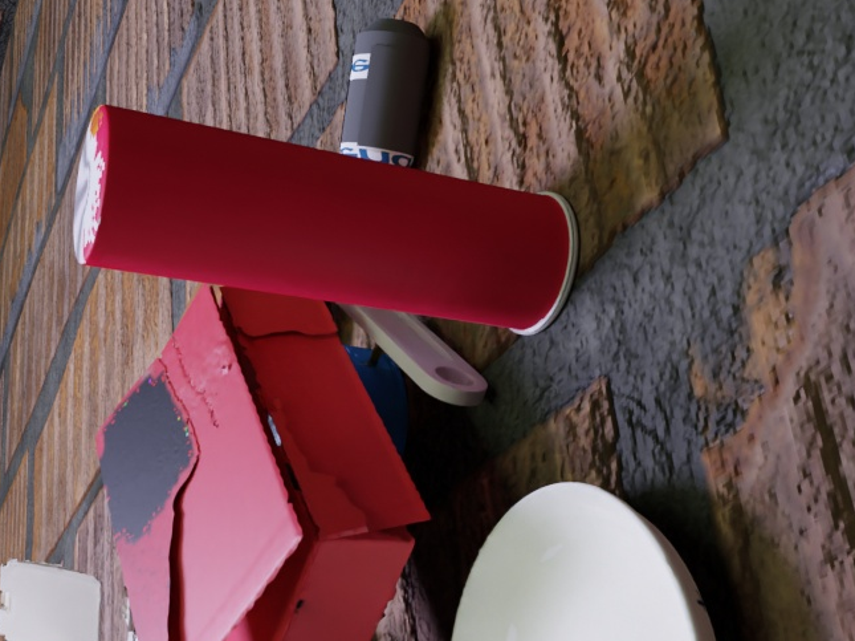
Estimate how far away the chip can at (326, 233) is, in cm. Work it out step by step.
Edge pixels: (75, 183), (577, 265)
Real size across the line of sight ≈ 23.0 cm
Apparent size = √((577 - 75)² + (265 - 183)²) = 509 px
Focal length ≈ 1220 px
Distance from the camera = focal length × real size / apparent size = 1220 × 23.0 / 509 = 55.1 cm
